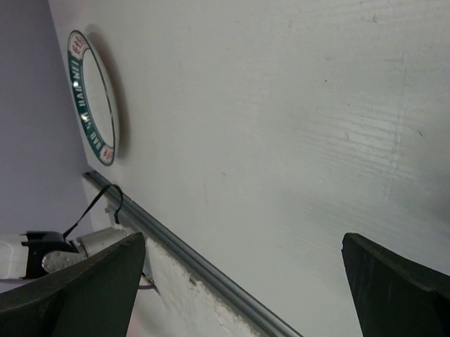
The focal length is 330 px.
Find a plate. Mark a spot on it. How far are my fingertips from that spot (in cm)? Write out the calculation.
Where the fingertips would meet: pixel (242, 241), depth ~ 14.9 cm
Plate: pixel (89, 79), depth ~ 52.2 cm
Ahead = object depth - fingertip depth = 52.2 - 14.9 = 37.3 cm
Right of the fingertips ~ -24.7 cm
Down from the fingertips ~ -19.8 cm
Straight-line distance = sqrt(ahead**2 + right**2 + down**2) = sqrt(37.3**2 + (-24.7)**2 + (-19.8)**2) = 48.9 cm
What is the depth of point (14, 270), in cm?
47.0
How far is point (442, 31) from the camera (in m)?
0.13
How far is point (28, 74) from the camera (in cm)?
66.8
